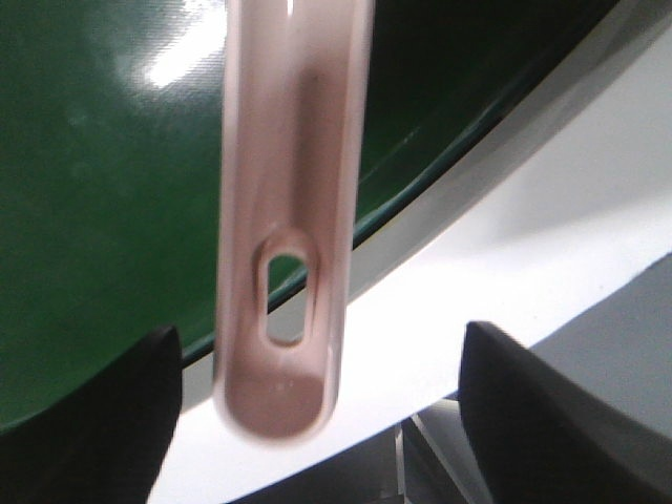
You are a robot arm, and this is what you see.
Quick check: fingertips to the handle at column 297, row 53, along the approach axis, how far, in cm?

Roughly 0.9 cm

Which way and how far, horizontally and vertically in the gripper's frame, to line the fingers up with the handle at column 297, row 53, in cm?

Left: 0.5 cm, then up: 6.7 cm

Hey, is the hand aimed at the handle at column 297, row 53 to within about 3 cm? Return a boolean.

False

